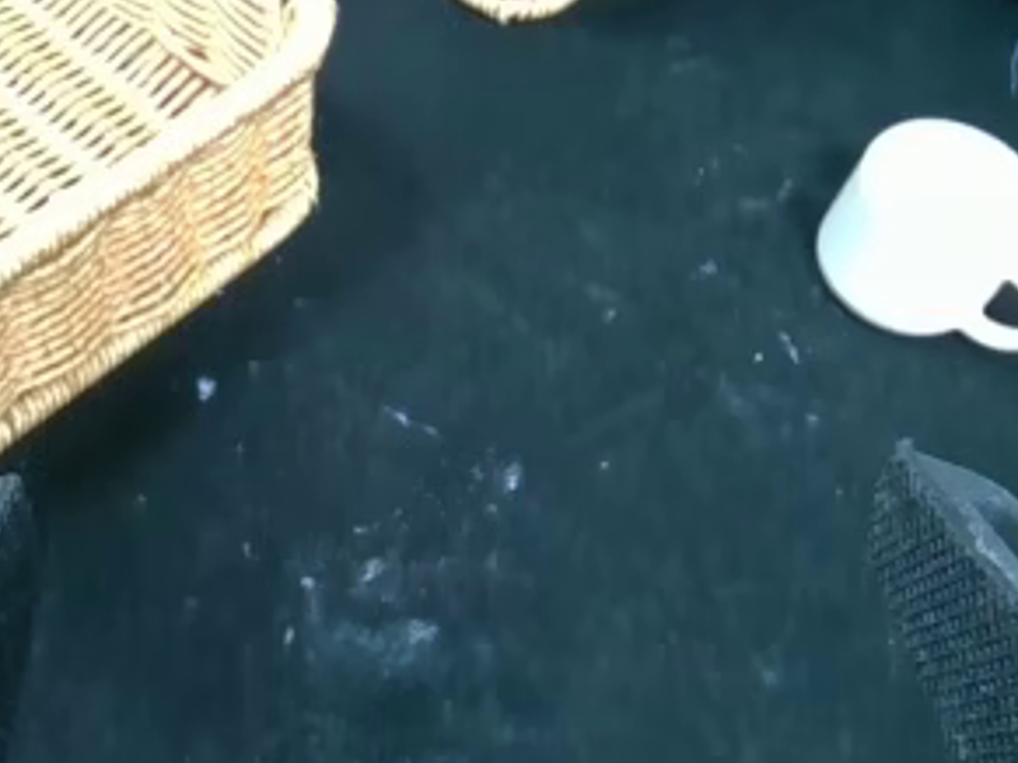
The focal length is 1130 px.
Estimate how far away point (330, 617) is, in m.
0.299
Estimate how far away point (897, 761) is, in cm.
29.3
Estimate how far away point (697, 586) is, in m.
0.310
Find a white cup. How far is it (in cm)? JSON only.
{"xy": [939, 229], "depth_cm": 32.5}
